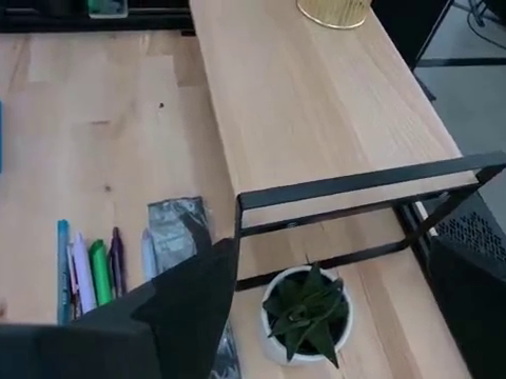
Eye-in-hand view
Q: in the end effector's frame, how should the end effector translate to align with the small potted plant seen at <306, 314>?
left: 0.6 cm, down: 12.5 cm

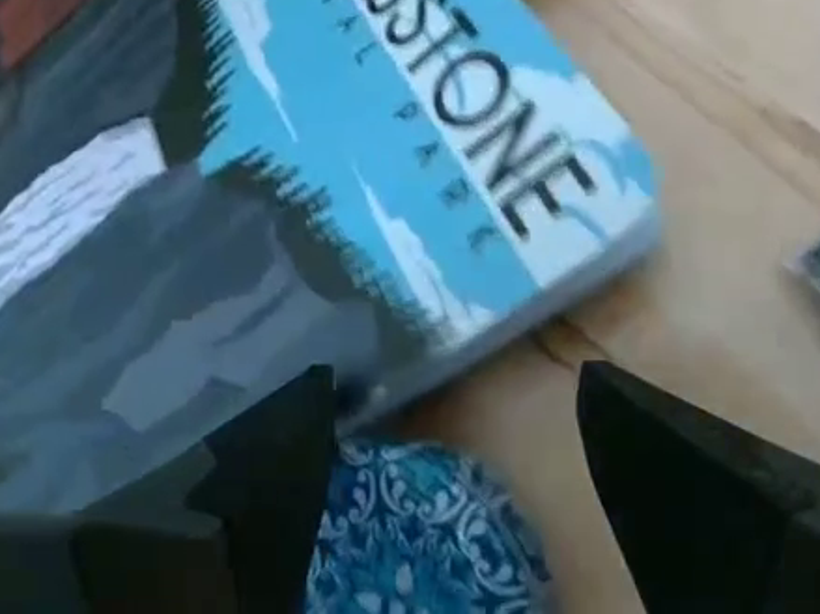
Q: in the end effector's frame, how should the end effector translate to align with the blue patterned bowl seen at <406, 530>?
left: 0.9 cm, down: 1.8 cm

